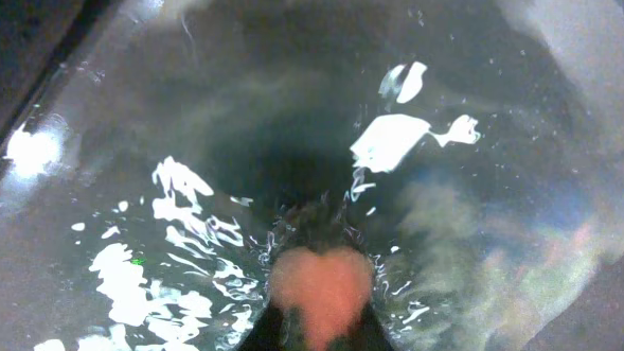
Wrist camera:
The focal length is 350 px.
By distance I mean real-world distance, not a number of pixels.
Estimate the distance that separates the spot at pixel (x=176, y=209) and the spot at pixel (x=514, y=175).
approx. 8.5 centimetres
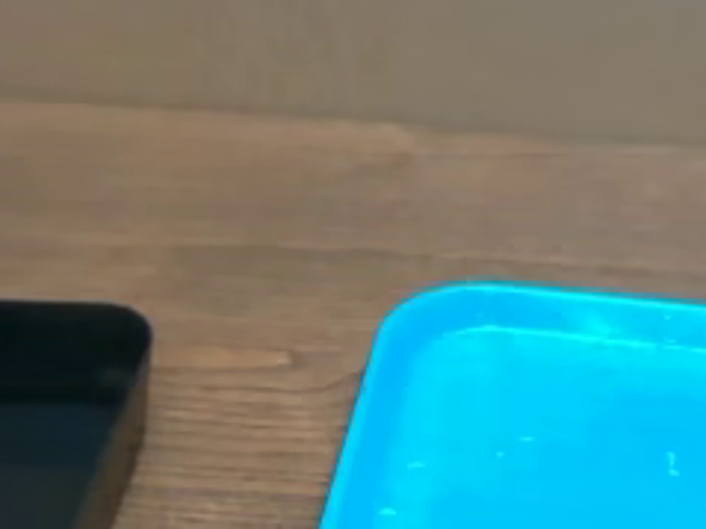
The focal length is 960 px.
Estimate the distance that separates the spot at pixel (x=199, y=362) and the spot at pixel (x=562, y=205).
approx. 22.9 centimetres
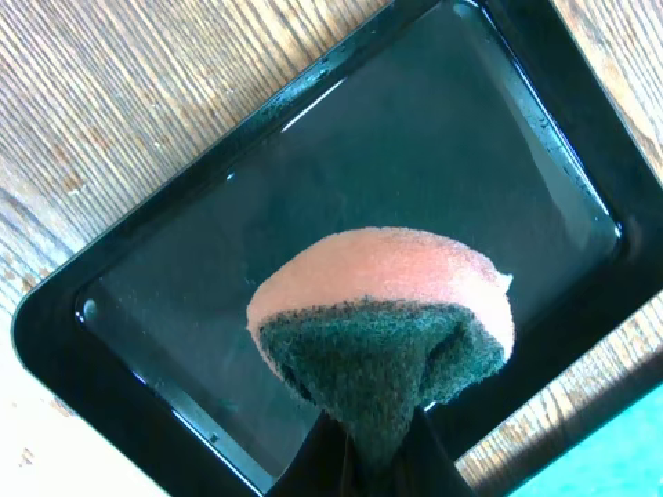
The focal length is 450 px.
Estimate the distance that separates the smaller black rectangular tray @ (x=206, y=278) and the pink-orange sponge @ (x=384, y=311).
approx. 17.6 centimetres
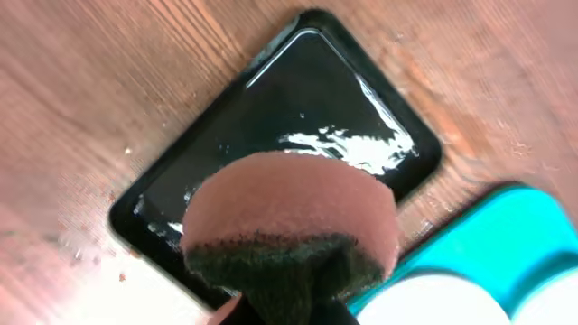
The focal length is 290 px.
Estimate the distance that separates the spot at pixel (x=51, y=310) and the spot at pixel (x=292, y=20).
approx. 39.8 centimetres
